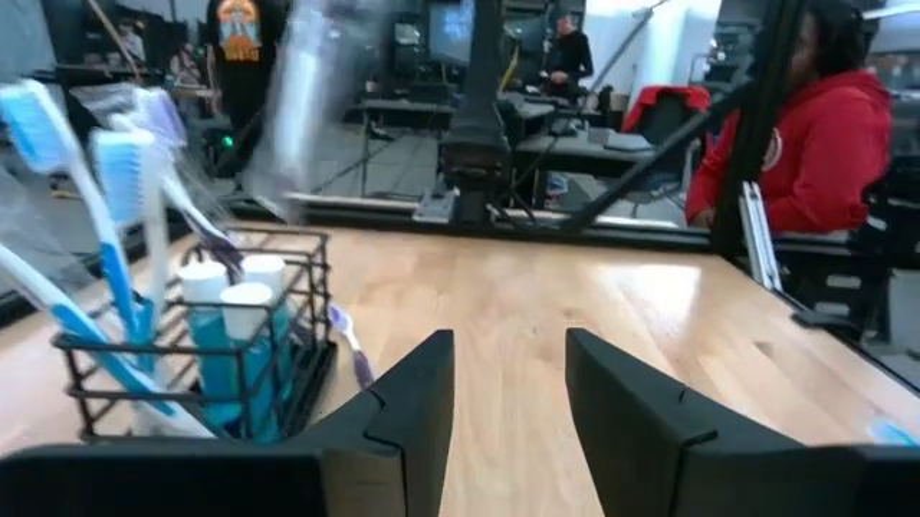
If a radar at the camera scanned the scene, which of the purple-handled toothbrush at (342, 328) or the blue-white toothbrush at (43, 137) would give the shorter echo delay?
the blue-white toothbrush
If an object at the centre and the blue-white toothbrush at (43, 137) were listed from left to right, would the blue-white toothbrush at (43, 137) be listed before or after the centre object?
before
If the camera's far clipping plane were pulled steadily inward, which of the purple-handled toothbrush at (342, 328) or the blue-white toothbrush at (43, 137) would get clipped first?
the purple-handled toothbrush
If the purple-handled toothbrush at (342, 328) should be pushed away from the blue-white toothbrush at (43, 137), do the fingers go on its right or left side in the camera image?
left
